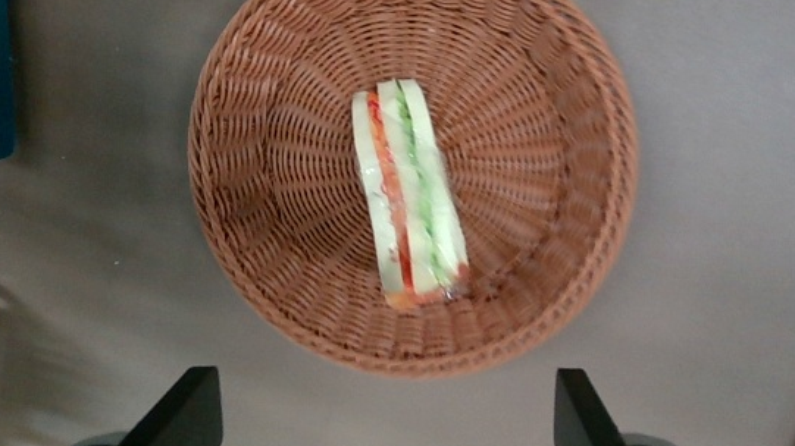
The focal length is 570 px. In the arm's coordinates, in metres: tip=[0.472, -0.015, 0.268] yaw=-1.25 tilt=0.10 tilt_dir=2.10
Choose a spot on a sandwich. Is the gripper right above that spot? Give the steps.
Sandwich: pixel (409, 194)
Going straight down, the gripper lands at: (440, 232)
Gap right in the picture ~ -0.019 m
Gap up in the picture ~ 0.019 m
Picture right, in the arm's axes = (cos(yaw), sin(yaw)) = (cos(-1.25), sin(-1.25)) = (0.315, -0.949)
Picture up, in the arm's axes = (-sin(yaw), cos(yaw)) = (0.949, 0.315)
Move = gap right * picture right + gap up * picture up = -0.019 * (0.315, -0.949) + 0.019 * (0.949, 0.315) = (0.012, 0.024) m
Target = tip + move = (0.472, -0.015) + (0.012, 0.024) = (0.484, 0.009) m
Distance to move = sqrt(0.012**2 + 0.024**2) = 0.027 m
Lined up (within 0.02 m)? 0.027 >= 0.02, so no
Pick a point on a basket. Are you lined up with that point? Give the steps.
Basket: pixel (548, 55)
Going straight down, the gripper lands at: (440, 232)
Gap right in the picture ~ 0.066 m
Gap up in the picture ~ 0.100 m
Picture right, in the arm's axes = (cos(yaw), sin(yaw)) = (cos(-1.25), sin(-1.25)) = (0.315, -0.949)
Picture up, in the arm's axes = (-sin(yaw), cos(yaw)) = (0.949, 0.315)
Move = gap right * picture right + gap up * picture up = 0.066 * (0.315, -0.949) + 0.100 * (0.949, 0.315) = (0.116, -0.031) m
Target = tip + move = (0.472, -0.015) + (0.116, -0.031) = (0.588, -0.046) m
Distance to move = sqrt(0.116**2 + (-0.031)**2) = 0.120 m
Lined up (within 0.02 m)? 0.120 >= 0.02, so no
